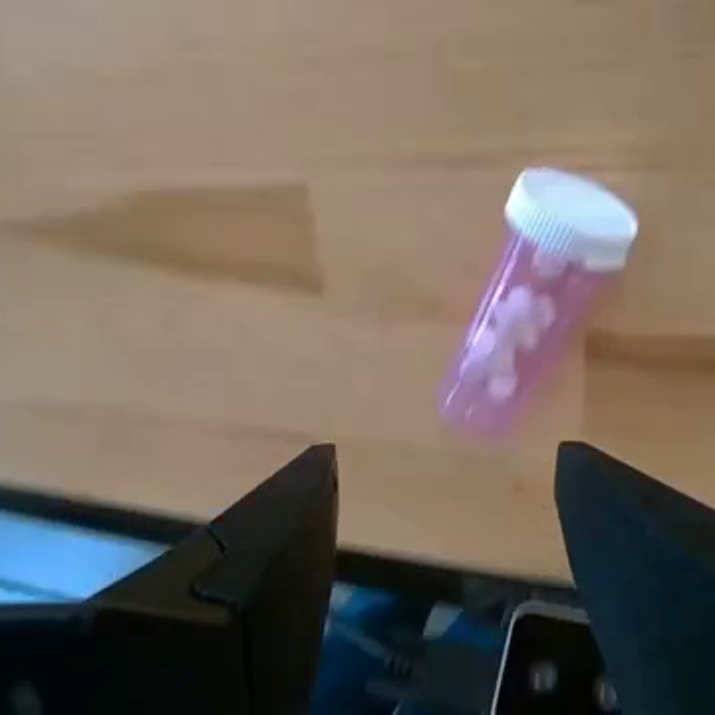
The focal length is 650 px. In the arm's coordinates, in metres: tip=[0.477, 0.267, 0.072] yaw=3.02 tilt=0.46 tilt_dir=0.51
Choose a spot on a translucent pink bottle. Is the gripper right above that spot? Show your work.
Translucent pink bottle: at (571, 221)
Going straight down, the gripper lands at: (535, 296)
Offset right in the picture ≈ 0.007 m
Offset up in the picture ≈ 0.027 m
Picture right, in the arm's axes = (cos(yaw), sin(yaw)) = (cos(3.02), sin(3.02)) = (-0.993, 0.121)
Picture up, in the arm's axes = (-sin(yaw), cos(yaw)) = (-0.121, -0.993)
Move = offset right × picture right + offset up × picture up = 0.007 × (-0.993, 0.121) + 0.027 × (-0.121, -0.993) = (-0.010, -0.026) m
Goal = tip + move = (0.477, 0.267) + (-0.010, -0.026) = (0.467, 0.241) m
Distance to move = √((-0.010)² + (-0.026)²) = 0.028 m
Lined up (within 0.02 m)? 0.028 ≥ 0.02, so no
